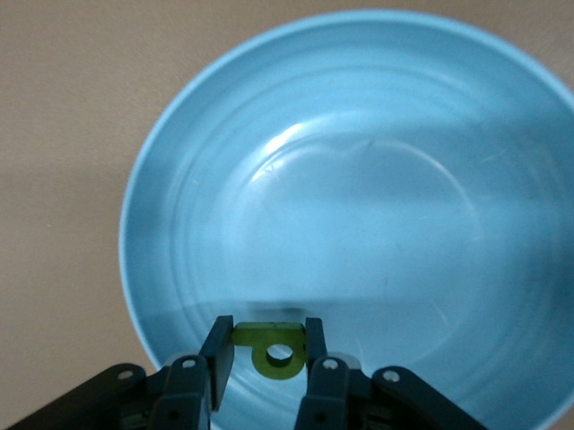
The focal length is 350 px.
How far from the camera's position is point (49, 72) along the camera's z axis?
0.16m

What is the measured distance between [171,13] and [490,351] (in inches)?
8.19

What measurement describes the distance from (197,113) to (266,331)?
0.321ft

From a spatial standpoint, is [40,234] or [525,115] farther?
[40,234]

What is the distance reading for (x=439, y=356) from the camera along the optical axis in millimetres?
161

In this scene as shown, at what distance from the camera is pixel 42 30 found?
0.522ft

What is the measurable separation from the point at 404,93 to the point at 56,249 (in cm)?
18.8

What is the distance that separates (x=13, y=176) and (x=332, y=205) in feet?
0.54

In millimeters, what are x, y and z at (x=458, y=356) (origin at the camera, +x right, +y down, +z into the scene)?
(78, 63, 159)

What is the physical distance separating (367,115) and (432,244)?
63mm

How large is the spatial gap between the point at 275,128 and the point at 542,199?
0.374 ft

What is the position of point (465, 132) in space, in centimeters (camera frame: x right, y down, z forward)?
(7.0, -3.5, 13.8)

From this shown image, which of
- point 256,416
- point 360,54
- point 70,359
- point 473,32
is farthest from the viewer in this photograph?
point 70,359

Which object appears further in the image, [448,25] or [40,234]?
[40,234]

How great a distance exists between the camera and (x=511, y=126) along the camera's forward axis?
134 mm

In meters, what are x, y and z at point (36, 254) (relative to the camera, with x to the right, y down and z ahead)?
(-0.137, 0.020, 0.186)

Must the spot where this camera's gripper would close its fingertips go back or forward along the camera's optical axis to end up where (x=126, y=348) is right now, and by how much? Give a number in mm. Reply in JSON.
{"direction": "forward", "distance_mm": 28}

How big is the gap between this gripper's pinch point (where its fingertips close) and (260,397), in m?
0.03

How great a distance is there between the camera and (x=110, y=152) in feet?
0.55

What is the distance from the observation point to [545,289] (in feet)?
0.49

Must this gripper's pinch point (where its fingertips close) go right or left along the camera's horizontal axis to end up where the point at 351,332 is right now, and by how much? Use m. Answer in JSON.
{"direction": "right", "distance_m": 0.039}

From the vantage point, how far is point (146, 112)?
0.16 metres

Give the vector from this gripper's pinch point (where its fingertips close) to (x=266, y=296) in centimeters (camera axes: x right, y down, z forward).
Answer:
(-0.1, -2.5, 0.3)

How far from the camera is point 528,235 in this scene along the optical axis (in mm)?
146

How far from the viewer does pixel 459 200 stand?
147 millimetres

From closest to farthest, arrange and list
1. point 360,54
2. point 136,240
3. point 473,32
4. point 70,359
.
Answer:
point 473,32, point 360,54, point 136,240, point 70,359
